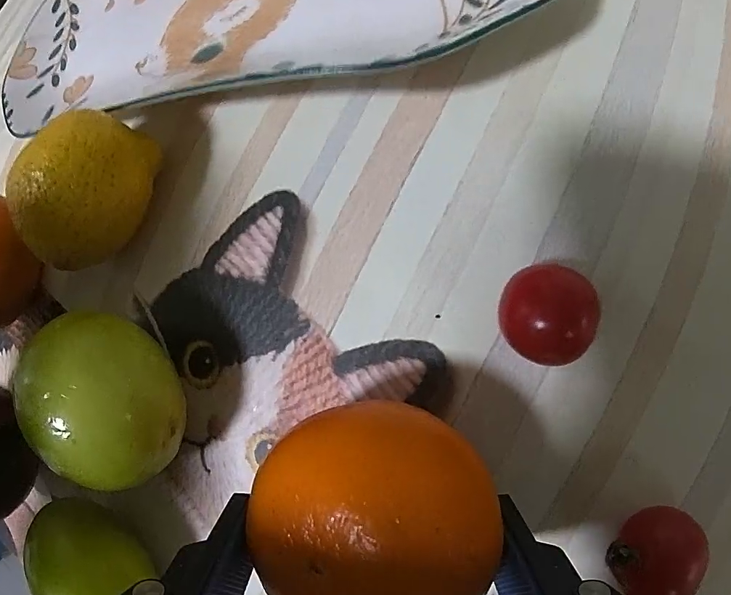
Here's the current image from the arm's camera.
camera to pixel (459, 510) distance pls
0.08 metres
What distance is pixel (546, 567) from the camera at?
0.07 metres
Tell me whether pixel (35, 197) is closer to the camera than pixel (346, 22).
yes
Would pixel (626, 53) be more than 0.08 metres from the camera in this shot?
yes
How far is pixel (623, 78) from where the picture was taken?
0.12 metres
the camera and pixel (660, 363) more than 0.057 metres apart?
yes
